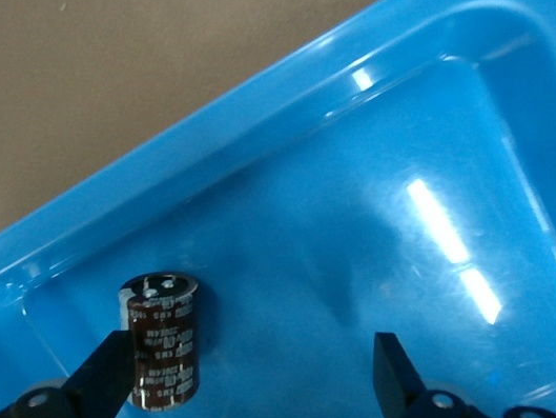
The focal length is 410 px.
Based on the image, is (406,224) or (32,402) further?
(406,224)

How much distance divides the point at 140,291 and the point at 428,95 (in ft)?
0.42

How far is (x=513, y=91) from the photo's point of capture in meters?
0.14

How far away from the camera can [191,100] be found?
0.16 m

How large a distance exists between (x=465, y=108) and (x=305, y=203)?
0.07m

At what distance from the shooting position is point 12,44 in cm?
15.8

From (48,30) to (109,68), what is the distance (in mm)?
28

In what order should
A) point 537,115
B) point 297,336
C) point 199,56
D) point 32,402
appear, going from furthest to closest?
1. point 297,336
2. point 199,56
3. point 537,115
4. point 32,402

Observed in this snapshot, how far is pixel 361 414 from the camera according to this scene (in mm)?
183

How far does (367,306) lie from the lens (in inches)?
6.68

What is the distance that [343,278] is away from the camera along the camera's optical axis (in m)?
0.17

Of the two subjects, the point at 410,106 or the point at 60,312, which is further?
the point at 60,312

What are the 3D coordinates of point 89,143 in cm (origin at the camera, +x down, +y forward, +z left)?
(-2.7, 16.5, 7.7)

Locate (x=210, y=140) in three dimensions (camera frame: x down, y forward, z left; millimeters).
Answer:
(-22, 129, 21)

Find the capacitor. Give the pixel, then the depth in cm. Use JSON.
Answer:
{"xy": [163, 339], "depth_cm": 15.1}

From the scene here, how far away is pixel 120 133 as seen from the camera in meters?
0.16

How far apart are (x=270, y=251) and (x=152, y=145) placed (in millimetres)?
64

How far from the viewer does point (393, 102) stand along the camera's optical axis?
14.8 cm
